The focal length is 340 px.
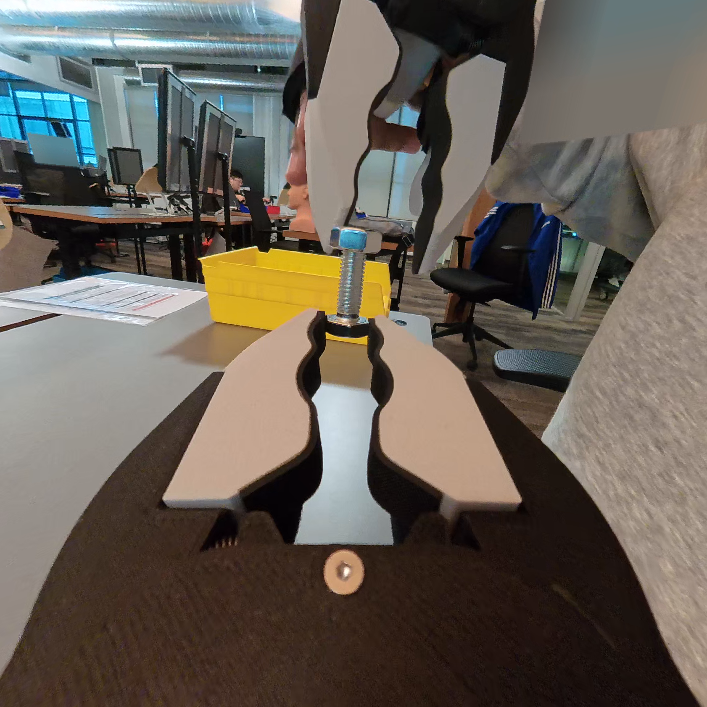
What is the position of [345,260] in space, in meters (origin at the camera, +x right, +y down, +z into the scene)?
(-0.003, -0.035, 0.123)

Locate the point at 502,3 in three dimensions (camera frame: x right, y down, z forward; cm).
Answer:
(6.0, -14.1, 13.1)

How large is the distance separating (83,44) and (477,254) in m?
6.490

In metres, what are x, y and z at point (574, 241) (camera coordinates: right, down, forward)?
(2.857, -1.464, 4.366)

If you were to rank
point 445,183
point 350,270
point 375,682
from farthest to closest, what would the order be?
1. point 445,183
2. point 350,270
3. point 375,682

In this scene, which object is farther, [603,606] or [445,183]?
[445,183]

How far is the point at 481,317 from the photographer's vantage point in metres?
3.386

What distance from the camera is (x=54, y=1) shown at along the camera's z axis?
3.907 m

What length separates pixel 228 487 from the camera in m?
0.066

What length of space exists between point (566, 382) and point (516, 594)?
418 millimetres

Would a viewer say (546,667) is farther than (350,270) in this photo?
No

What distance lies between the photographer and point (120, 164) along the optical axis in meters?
2.965

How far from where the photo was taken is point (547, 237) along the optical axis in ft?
6.702

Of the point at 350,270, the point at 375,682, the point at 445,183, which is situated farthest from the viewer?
the point at 445,183

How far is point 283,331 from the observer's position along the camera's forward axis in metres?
0.113

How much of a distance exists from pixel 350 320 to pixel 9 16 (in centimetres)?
737.1

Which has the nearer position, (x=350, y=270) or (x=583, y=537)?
(x=583, y=537)

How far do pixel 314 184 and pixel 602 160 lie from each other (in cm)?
28.4

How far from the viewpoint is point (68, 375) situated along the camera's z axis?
368 mm

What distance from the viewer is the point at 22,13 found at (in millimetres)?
4062

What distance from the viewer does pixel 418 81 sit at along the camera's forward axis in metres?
0.163

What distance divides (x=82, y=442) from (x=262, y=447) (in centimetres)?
29.2

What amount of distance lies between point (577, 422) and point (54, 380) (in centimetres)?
48.4
